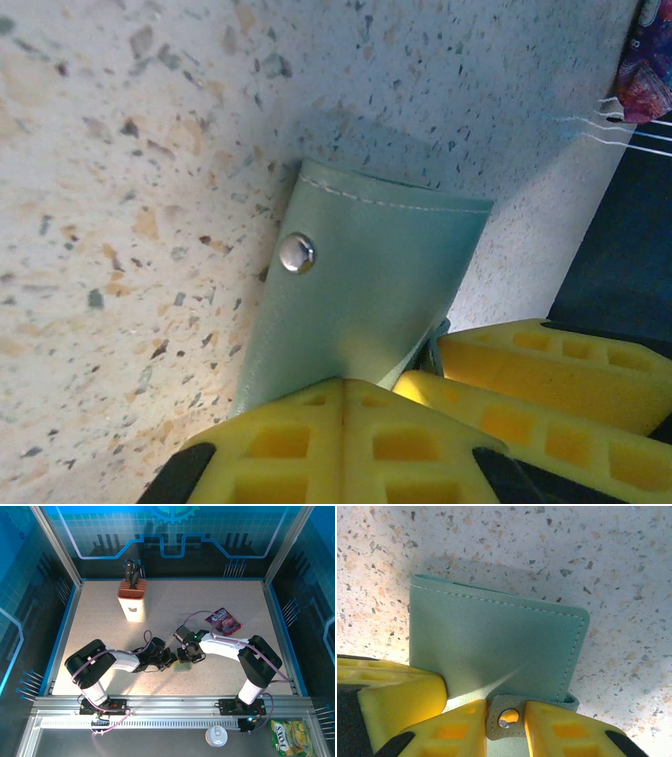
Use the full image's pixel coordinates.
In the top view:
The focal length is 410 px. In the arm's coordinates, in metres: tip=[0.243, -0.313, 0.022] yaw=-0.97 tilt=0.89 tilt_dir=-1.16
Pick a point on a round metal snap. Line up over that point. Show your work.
Round metal snap: at (297, 253)
Where the gripper would land: (296, 369)
Offset right in the picture ≈ -0.005 m
Offset up in the picture ≈ 0.042 m
Picture right, in the arm's axes = (cos(yaw), sin(yaw)) = (cos(-0.97), sin(-0.97)) = (0.565, -0.825)
Picture up, in the arm's axes = (-sin(yaw), cos(yaw)) = (0.825, 0.565)
Move = offset right × picture right + offset up × picture up = -0.005 × (0.565, -0.825) + 0.042 × (0.825, 0.565) = (0.032, 0.028) m
New position = tip + move = (0.243, -0.313) + (0.032, 0.028) = (0.275, -0.285) m
Distance to move = √(0.032² + 0.028²) = 0.043 m
Already lined up (within 0.02 m)? 0.043 ≥ 0.02, so no
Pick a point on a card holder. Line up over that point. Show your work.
Card holder: at (368, 284)
Where the gripper would land: (296, 369)
Offset right in the picture ≈ 0.008 m
Offset up in the picture ≈ 0.030 m
Picture right, in the arm's axes = (cos(yaw), sin(yaw)) = (cos(-0.97), sin(-0.97)) = (0.565, -0.825)
Picture up, in the arm's axes = (-sin(yaw), cos(yaw)) = (0.825, 0.565)
Move = offset right × picture right + offset up × picture up = 0.008 × (0.565, -0.825) + 0.030 × (0.825, 0.565) = (0.029, 0.010) m
New position = tip + move = (0.243, -0.313) + (0.029, 0.010) = (0.272, -0.303) m
Distance to move = √(0.029² + 0.010²) = 0.031 m
Already lined up (within 0.02 m)? 0.031 ≥ 0.02, so no
